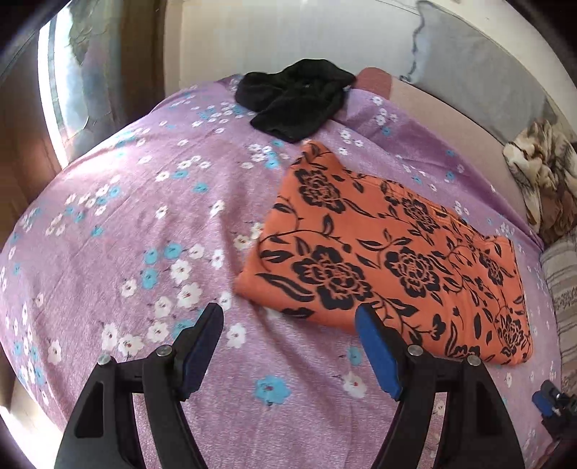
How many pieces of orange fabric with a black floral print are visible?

One

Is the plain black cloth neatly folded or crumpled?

Crumpled

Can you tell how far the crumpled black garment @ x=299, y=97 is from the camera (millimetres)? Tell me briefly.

About 402mm.

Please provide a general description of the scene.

The photo shows a surface covered with a purple sheet patterned with white and blue flowers. Orange fabric with a black floral print lies near the middle, and a plain black cloth rests behind it. Dark gripper parts extend into view along the lower edge, and further fabrics are visible along the right side.

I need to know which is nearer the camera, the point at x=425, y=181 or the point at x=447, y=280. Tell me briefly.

The point at x=447, y=280.

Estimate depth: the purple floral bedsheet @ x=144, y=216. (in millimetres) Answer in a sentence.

The purple floral bedsheet @ x=144, y=216 sits about 232mm away.

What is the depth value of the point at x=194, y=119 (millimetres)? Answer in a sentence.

The point at x=194, y=119 sits about 415mm away.

